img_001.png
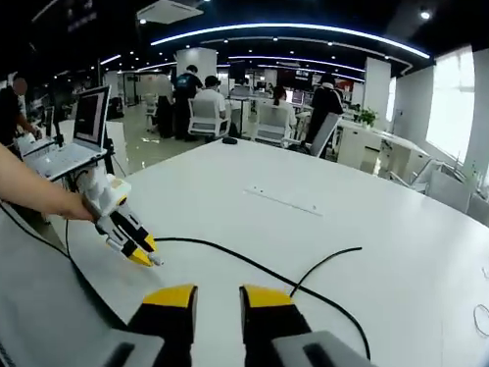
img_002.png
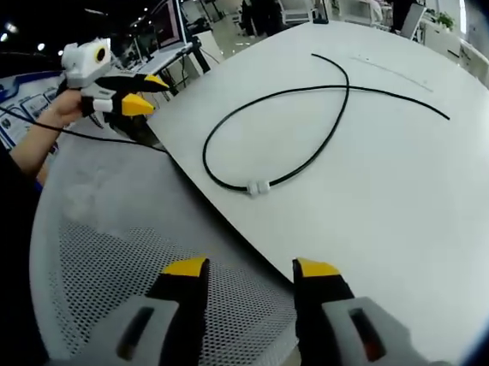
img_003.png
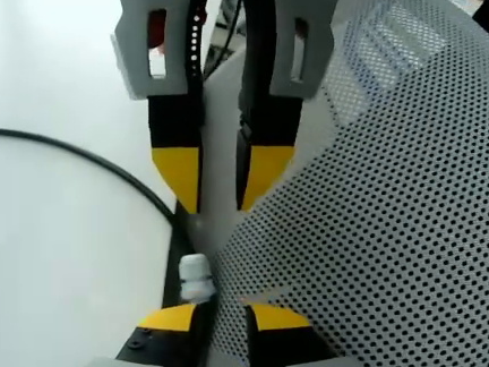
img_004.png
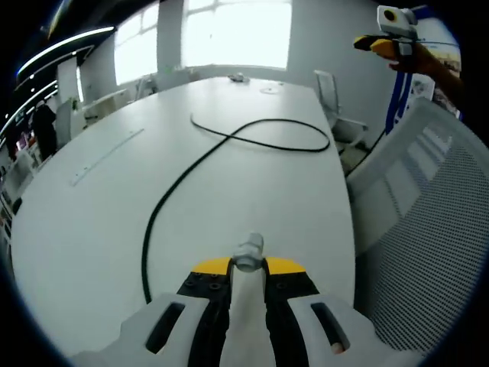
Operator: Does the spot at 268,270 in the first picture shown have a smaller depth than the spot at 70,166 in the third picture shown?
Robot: no
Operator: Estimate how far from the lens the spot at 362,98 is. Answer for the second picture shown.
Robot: 0.30 m
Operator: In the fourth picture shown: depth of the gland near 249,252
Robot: 0.11 m
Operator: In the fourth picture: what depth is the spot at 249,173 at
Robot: 0.27 m
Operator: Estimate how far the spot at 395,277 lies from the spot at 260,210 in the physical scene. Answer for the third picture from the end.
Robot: 0.21 m
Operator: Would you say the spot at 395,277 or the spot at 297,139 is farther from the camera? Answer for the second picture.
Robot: the spot at 297,139
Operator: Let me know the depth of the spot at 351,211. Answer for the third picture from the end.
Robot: 0.21 m
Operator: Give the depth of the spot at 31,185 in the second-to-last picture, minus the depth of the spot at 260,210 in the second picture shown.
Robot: -0.13 m
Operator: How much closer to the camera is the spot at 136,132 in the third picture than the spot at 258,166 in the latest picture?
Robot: 0.11 m
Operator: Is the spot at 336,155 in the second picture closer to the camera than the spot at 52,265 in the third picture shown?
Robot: no
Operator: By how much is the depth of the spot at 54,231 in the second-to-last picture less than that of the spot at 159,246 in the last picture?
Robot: 0.05 m
